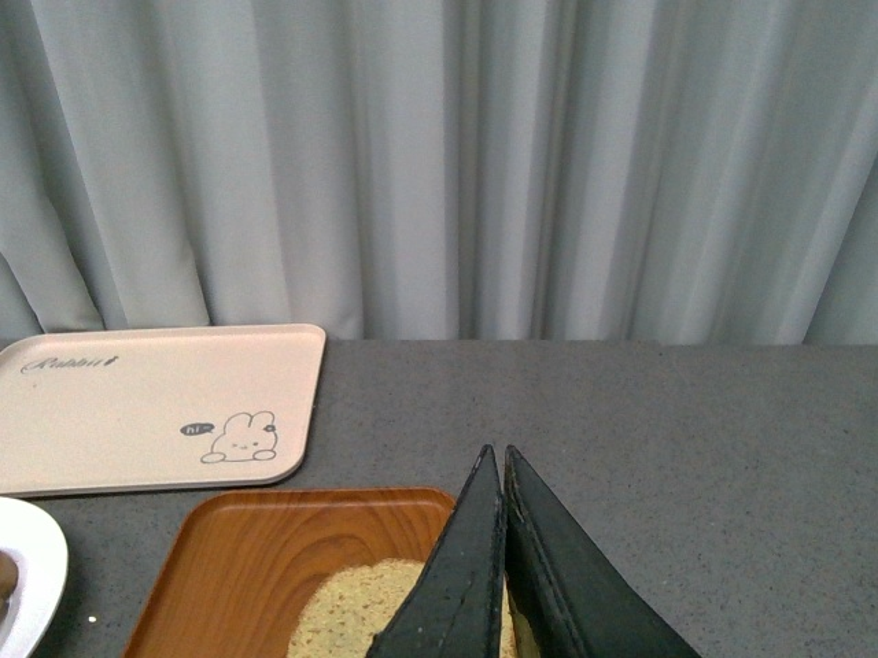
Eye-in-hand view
(1) Forward gap along the gripper's pointing direction between gripper tips and the orange tray seen at (251,555)?
Solution: Around 0.195 m to go.
(2) To center the gripper on the orange tray seen at (251,555), go left or right?
Solution: Easy: left.
(3) Does the robot need to move its hand up or down, as its camera sees things, to point at the orange tray seen at (251,555)?
Solution: Go down to aim at the orange tray seen at (251,555).
